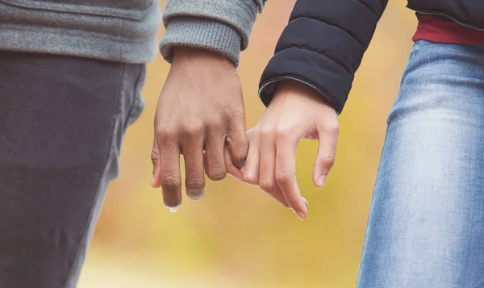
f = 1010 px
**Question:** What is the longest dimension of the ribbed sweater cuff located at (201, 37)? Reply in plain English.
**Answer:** Measured end to end, the ribbed sweater cuff located at (201, 37) is approximately 90 mm.

